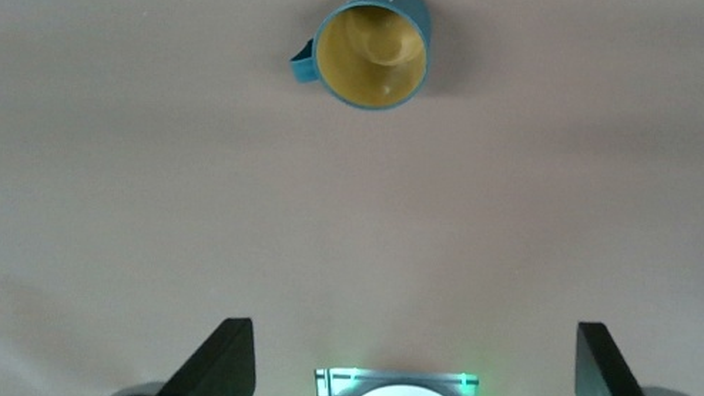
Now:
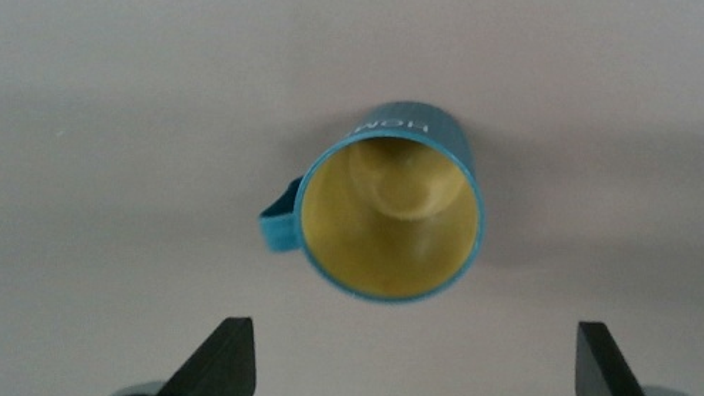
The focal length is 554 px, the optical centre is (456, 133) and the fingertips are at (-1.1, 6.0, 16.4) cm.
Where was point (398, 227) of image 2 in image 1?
[381, 70]
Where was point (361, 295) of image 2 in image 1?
[358, 106]
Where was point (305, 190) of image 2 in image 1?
[318, 41]
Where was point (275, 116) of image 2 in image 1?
out of view
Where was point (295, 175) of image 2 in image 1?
[310, 36]
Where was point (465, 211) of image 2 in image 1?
[421, 57]
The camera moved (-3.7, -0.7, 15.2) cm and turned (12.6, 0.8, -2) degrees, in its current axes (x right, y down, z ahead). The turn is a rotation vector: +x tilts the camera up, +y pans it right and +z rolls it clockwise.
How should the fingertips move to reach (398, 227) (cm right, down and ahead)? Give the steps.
Same point in image 1: (381, 70)
Lens distortion: small
With the camera's turn undone = (381, 70) rotated by (-12.6, -0.8, 2) degrees = (373, 190)
Parallax in y = 190 - 227 = -37 px
Pixels from centre = 190 - 133 = 57 px
Depth = (focal length · move down - pixels from centre · move ahead) / parallax = (554 · (-0.7) - 57 · 15.2) / (-37) = (-387.8 - 866.4) / (-37) = -1254.2 / (-37) = 33.9 cm
Right of the camera = (x - centre x) · depth / focal length = (398 - 456) · 33.9 / 554 = -3.5 cm
Down from the camera = (y - centre y) · depth / focal length = (227 - 133) · 33.9 / 554 = 5.8 cm
Offset = (right, down, depth) - fingertips = (-3.5, 5.8, 33.9) - (-1.1, 6.0, 16.4) = (-2.4, -0.2, 17.5) cm
Would closing now pinch that exact spot? no
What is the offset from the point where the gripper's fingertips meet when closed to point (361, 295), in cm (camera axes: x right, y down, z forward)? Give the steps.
Same point in image 1: (358, 106)
Lens distortion: small
With the camera's turn undone = (358, 106) rotated by (-12.6, -0.8, 2) degrees = (348, 225)
Parallax in y = 225 - 295 = -70 px
Pixels from centre = 225 - 133 = 92 px
Depth = (focal length · move down - pixels from centre · move ahead) / parallax = (554 · (-0.7) - 92 · 15.2) / (-70) = (-387.8 - 1398.4) / (-70) = -1786.2 / (-70) = 25.5 cm
Right of the camera = (x - centre x) · depth / focal length = (361 - 456) · 25.5 / 554 = -4.4 cm
Down from the camera = (y - centre y) · depth / focal length = (295 - 133) · 25.5 / 554 = 7.5 cm
Offset = (right, down, depth) - fingertips = (-4.4, 7.5, 25.5) - (-1.1, 6.0, 16.4) = (-3.3, 1.5, 9.1) cm
Would closing now pinch that exact spot? no
